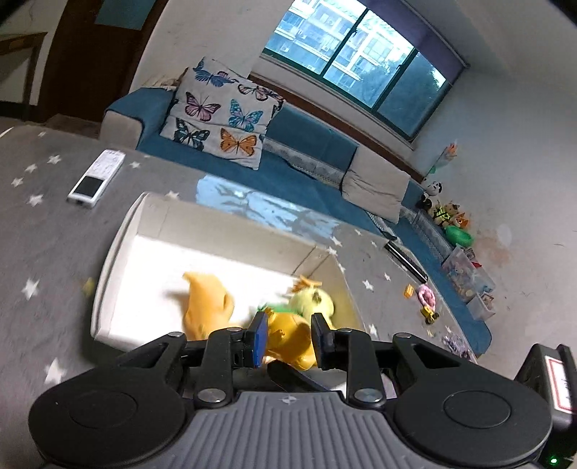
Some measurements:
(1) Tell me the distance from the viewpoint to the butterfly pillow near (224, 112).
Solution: 133.4 centimeters
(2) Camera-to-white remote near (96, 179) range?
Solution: 31.8 centimeters
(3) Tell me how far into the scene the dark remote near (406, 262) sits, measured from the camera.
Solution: 70.9 centimeters
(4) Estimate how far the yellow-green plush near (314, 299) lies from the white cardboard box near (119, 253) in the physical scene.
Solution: 22.4 centimeters
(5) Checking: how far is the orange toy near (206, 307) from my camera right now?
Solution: 25.0 centimeters
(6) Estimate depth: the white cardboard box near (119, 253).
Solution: 21.0 centimeters
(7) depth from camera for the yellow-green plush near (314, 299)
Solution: 32.2 centimeters
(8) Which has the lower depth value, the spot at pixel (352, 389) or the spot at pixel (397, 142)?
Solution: the spot at pixel (352, 389)
